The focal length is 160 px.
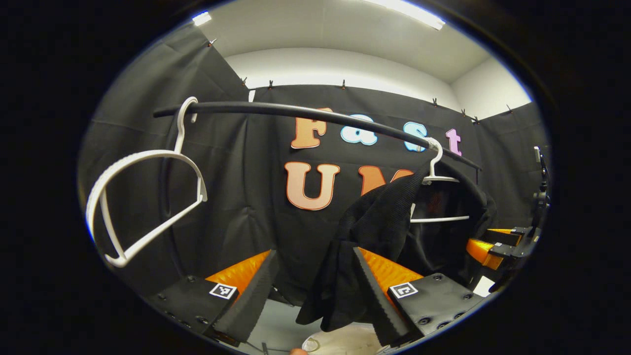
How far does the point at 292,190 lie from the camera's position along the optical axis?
2.985 ft

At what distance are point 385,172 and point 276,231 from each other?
0.790m

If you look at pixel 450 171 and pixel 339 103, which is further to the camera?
pixel 339 103

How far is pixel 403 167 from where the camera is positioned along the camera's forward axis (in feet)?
2.679

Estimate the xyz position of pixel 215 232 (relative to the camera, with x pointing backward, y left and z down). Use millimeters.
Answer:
(-634, 498, 302)

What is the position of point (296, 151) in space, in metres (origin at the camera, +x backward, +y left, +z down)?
(-0.921, 0.112, -0.191)

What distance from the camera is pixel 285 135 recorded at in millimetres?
935

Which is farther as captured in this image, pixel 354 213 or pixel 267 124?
pixel 267 124

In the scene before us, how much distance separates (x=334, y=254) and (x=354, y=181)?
57.2 centimetres

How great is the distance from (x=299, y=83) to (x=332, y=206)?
1.175m

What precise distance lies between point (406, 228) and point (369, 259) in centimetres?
17.9

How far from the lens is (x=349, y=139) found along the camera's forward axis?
881 mm

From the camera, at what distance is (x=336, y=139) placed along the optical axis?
0.891 metres

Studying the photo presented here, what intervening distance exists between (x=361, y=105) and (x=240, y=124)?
82.4 cm

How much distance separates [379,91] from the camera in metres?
0.976

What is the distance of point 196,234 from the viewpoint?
19.82 inches

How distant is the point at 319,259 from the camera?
0.898 m

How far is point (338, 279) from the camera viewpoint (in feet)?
0.947

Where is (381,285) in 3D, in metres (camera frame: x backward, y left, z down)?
(-0.075, -0.044, 0.080)

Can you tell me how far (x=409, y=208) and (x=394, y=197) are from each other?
4.0 centimetres

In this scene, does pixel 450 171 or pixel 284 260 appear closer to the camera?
pixel 450 171
